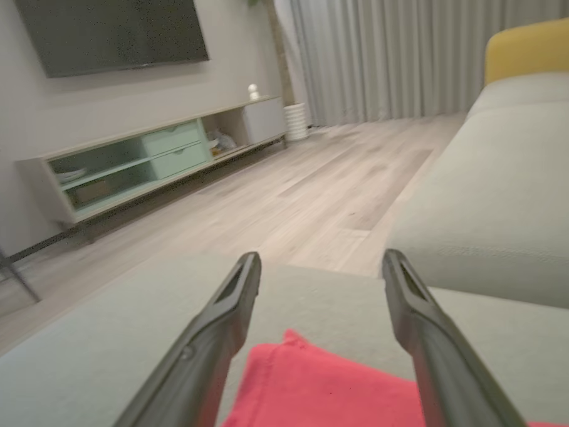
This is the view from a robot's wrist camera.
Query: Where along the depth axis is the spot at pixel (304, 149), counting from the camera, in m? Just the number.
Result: 2.862
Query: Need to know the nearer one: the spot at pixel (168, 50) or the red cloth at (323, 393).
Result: red cloth at (323, 393)
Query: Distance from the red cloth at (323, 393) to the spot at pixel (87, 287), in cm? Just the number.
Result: 144.8
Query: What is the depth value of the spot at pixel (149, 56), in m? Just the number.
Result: 2.223
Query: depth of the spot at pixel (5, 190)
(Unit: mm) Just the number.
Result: 1726
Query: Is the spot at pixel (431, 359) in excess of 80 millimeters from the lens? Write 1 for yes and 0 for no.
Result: 0
